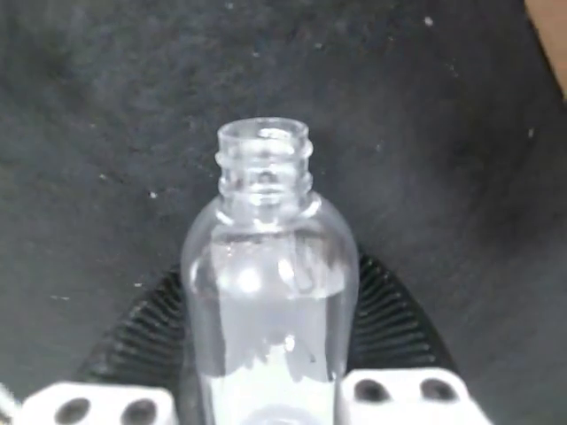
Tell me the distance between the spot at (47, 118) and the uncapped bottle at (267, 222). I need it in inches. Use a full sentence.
A string stretched from the spot at (47, 118) to the uncapped bottle at (267, 222) would measure 2.4 in.

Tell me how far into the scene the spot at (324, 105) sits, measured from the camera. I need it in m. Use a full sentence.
The spot at (324, 105) has a depth from the camera of 0.102 m.

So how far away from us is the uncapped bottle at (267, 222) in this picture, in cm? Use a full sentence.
Seen from the camera, the uncapped bottle at (267, 222) lies at a depth of 10.6 cm.

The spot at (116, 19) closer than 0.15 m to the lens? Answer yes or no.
Yes

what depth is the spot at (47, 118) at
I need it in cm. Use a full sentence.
The distance from the camera to the spot at (47, 118) is 10.3 cm.

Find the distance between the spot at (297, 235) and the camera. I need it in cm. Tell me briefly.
The spot at (297, 235) is at a depth of 10.6 cm.

